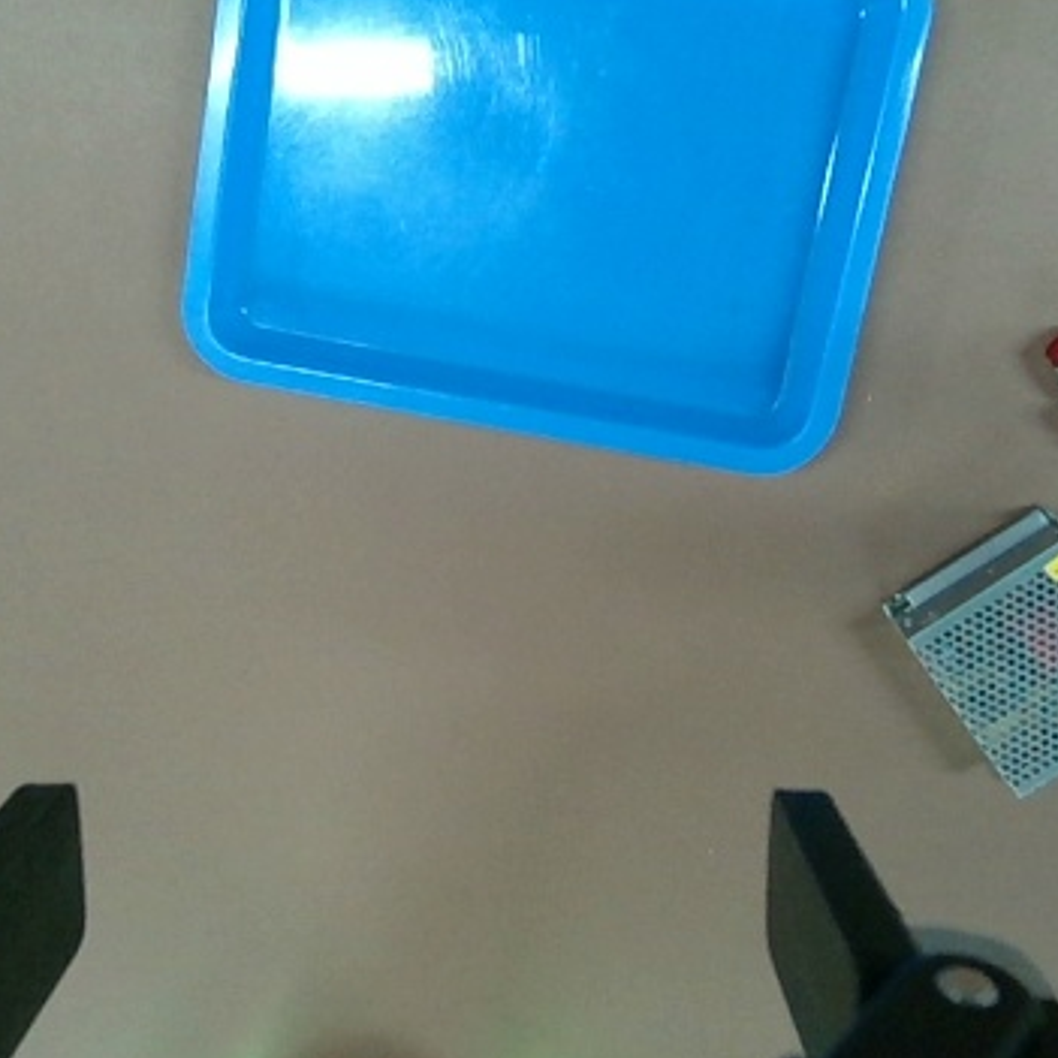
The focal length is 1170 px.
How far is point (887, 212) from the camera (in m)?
0.588
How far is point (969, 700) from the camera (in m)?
0.602
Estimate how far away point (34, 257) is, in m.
0.615
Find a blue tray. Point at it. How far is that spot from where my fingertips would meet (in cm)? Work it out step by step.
Where the fingertips would meet: at (424, 855), depth ≈ 16.4 cm
Blue tray: at (553, 143), depth ≈ 58.9 cm
Forward = object depth - fingertip depth = 58.9 - 16.4 = 42.5 cm
Right of the fingertips ≈ 3.8 cm
Down from the fingertips ≈ -19.9 cm
Total distance = sqrt(forward^2 + right^2 + down^2) = sqrt(42.5^2 + 3.8^2 + (-19.9)^2) = 47.1 cm
